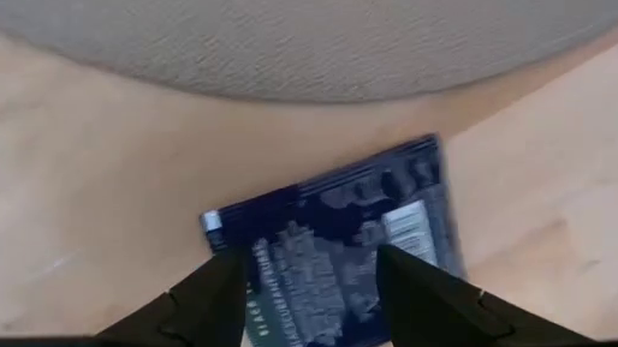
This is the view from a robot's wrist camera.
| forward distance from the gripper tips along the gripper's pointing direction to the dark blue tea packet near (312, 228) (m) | 0.01 |
